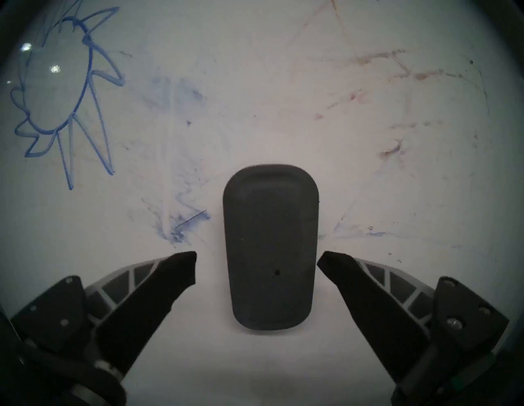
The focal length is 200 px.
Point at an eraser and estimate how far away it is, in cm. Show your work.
Position in the image: (271, 249)
Edges: (226, 249), (316, 245)
Size in pixels = √((316 − 226)² + (249 − 245)²) = 90 px
Actual size ≈ 5.9 cm
Depth = focal length × actual size / size in pixels = 200 × 5.9 / 90 = 13.1 cm
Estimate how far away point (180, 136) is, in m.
0.13
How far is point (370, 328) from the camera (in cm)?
7.1
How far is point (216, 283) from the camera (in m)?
0.16
